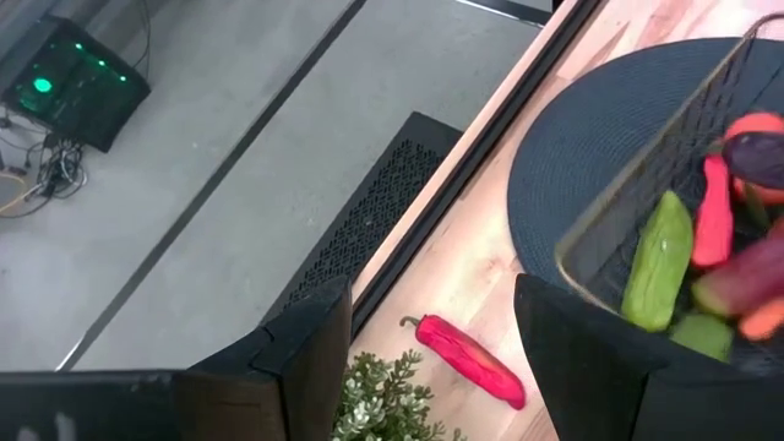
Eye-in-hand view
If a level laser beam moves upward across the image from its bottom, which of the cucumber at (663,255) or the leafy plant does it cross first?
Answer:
the leafy plant
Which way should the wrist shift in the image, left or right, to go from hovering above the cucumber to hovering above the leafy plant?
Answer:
left
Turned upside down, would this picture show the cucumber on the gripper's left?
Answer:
yes
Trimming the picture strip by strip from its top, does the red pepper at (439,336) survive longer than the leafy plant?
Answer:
no
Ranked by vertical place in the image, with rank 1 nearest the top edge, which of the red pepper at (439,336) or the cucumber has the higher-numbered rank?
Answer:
the red pepper
